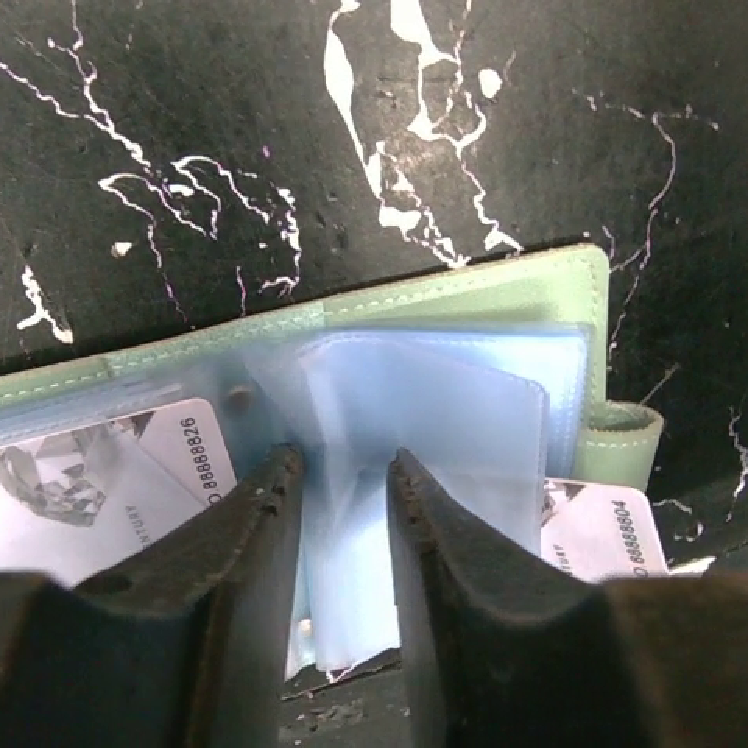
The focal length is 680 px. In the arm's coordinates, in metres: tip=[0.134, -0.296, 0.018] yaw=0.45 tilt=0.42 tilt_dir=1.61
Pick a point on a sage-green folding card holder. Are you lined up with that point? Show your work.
Sage-green folding card holder: pixel (544, 287)
Going straight down, the gripper lands at: (339, 460)
Error right in the image ≈ 0.043 m
Error up in the image ≈ 0.038 m
Image right, in the arm's axes = (cos(yaw), sin(yaw)) = (cos(0.45), sin(0.45)) = (0.900, 0.435)
Image up, in the arm's axes = (-sin(yaw), cos(yaw)) = (-0.435, 0.900)
Move = error right × image right + error up × image up = 0.043 × (0.900, 0.435) + 0.038 × (-0.435, 0.900) = (0.022, 0.053) m
New position = tip + move = (0.134, -0.296) + (0.022, 0.053) = (0.156, -0.243) m
Distance to move = √(0.022² + 0.053²) = 0.057 m
Lined up (within 0.02 m)? 0.057 ≥ 0.02, so no
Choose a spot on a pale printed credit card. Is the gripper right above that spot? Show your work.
Pale printed credit card: pixel (49, 505)
Going straight down, the gripper lands at: (339, 460)
Error right in the image ≈ -0.059 m
Error up in the image ≈ 0.002 m
Image right, in the arm's axes = (cos(yaw), sin(yaw)) = (cos(0.45), sin(0.45)) = (0.900, 0.435)
Image up, in the arm's axes = (-sin(yaw), cos(yaw)) = (-0.435, 0.900)
Move = error right × image right + error up × image up = -0.059 × (0.900, 0.435) + 0.002 × (-0.435, 0.900) = (-0.054, -0.024) m
New position = tip + move = (0.134, -0.296) + (-0.054, -0.024) = (0.080, -0.320) m
Distance to move = √((-0.054)² + (-0.024)²) = 0.059 m
Lined up (within 0.02 m)? 0.059 ≥ 0.02, so no
